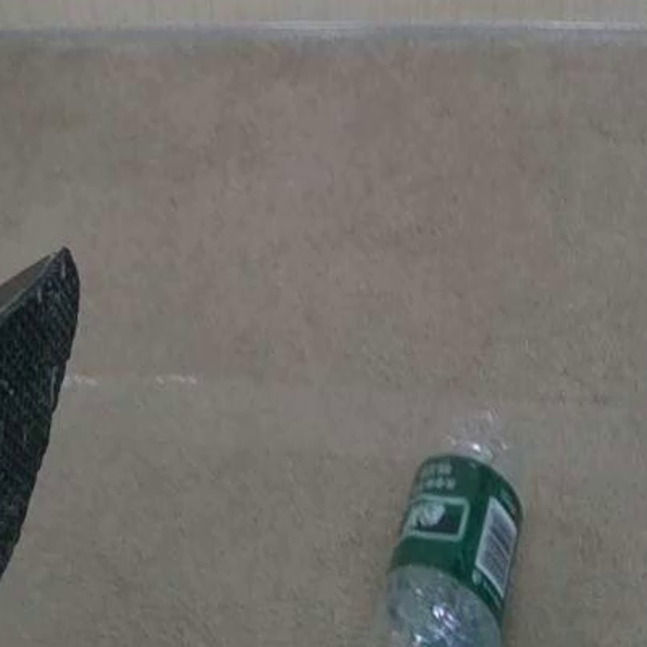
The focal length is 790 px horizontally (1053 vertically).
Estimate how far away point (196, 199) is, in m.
0.60
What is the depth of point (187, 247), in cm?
56.0
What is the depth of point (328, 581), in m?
0.38
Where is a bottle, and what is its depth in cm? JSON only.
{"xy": [449, 570], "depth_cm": 35.8}
